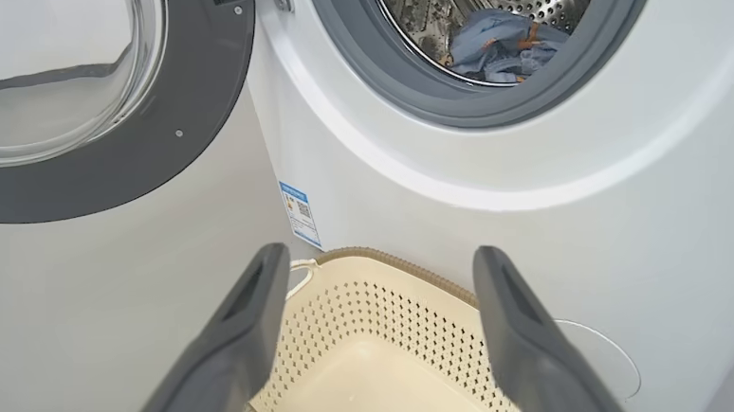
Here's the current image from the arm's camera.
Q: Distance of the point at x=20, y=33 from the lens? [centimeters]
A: Depth: 37.9 cm.
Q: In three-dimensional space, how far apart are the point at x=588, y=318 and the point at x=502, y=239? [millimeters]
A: Roughly 100 mm in a straight line.
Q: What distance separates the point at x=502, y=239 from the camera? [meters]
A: Looks like 0.432 m.
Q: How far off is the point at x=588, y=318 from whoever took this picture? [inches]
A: 16.3 in or so.
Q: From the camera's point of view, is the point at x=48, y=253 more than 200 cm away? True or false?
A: false
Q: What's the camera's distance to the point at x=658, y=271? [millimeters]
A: It's roughly 341 mm from the lens.
